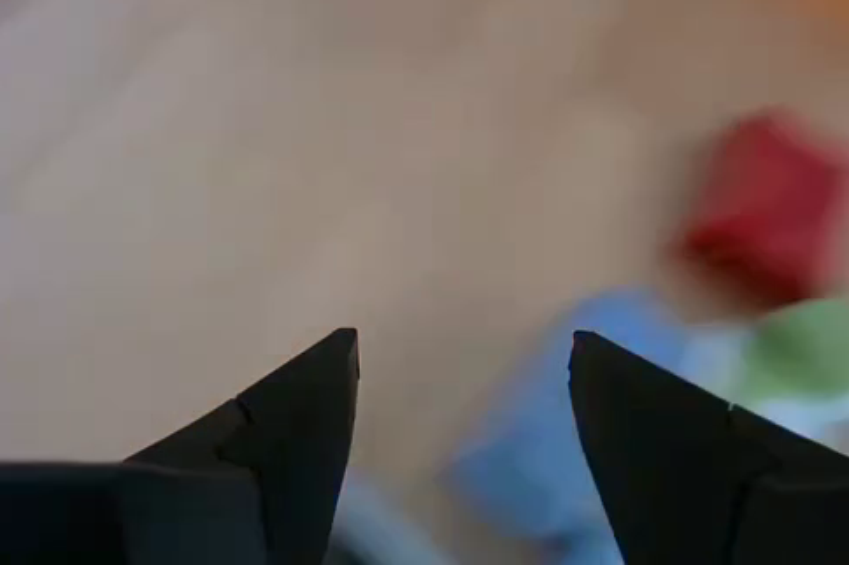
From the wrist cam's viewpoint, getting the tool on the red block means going up.
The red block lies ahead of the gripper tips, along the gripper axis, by 8.8 cm.
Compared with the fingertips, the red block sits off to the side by 11.3 cm to the right.
